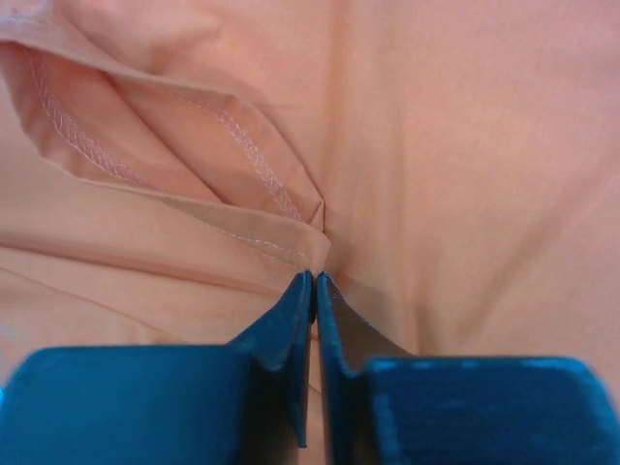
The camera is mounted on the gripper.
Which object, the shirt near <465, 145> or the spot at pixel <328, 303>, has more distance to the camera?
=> the shirt near <465, 145>
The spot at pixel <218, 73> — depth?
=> 0.159 m
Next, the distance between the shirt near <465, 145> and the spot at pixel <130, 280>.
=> 0.156 m
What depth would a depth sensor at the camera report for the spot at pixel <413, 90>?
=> 0.148 m
